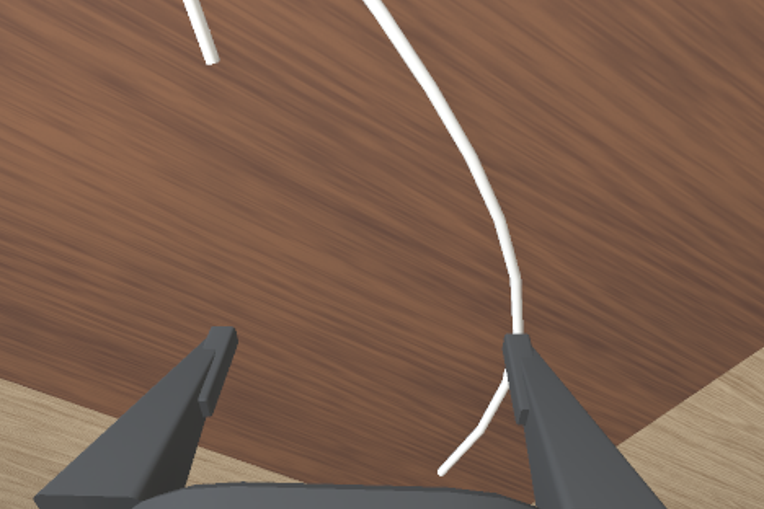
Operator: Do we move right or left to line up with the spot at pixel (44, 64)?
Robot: Left.
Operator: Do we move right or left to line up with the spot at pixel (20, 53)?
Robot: Left.
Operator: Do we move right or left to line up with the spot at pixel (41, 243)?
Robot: Left.
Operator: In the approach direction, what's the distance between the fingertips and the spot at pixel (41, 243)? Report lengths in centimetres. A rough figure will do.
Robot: 10 cm.
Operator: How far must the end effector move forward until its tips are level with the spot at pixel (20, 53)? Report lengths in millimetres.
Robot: 95 mm.
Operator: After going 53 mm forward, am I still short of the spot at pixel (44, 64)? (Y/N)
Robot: Y.
